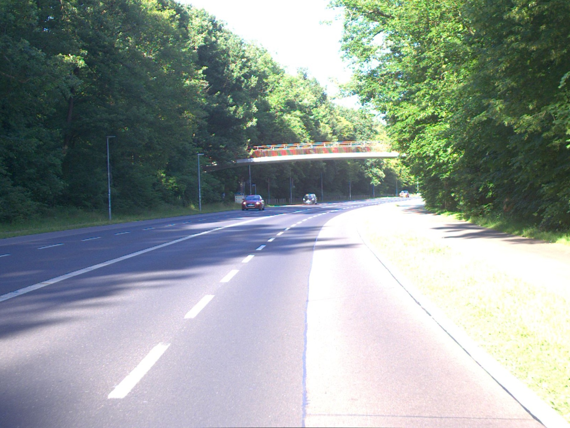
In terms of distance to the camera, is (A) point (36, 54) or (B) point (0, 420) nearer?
(B) point (0, 420)

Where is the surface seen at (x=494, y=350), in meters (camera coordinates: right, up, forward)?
(2.05, -1.32, 11.90)

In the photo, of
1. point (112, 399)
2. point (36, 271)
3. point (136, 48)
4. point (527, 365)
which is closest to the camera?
point (112, 399)

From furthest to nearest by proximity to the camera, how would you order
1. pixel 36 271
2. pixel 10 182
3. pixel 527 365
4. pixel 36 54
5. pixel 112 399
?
1. pixel 10 182
2. pixel 36 54
3. pixel 36 271
4. pixel 527 365
5. pixel 112 399

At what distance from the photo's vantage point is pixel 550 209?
139 ft

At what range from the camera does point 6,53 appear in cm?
4754

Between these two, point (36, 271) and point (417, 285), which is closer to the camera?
point (417, 285)

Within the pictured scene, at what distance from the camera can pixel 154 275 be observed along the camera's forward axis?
2207 cm

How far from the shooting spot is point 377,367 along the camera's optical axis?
10.7 meters

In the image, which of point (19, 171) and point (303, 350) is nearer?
point (303, 350)

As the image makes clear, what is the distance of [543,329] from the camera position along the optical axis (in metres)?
13.1

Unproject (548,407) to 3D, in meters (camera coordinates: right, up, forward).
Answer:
(1.91, -1.39, 8.86)

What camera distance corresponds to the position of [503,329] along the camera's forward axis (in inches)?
531

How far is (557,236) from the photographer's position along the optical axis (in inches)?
1397

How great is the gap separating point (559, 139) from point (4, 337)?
24985 mm

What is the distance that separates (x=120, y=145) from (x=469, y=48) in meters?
46.6

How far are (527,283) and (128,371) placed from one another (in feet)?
33.1

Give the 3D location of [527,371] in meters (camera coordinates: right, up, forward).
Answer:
(2.10, -1.36, 10.60)

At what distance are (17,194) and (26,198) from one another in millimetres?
713

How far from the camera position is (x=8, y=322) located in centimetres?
1449

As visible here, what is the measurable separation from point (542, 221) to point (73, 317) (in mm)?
31517

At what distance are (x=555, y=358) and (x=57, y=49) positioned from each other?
4621cm

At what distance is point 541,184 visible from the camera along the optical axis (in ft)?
139
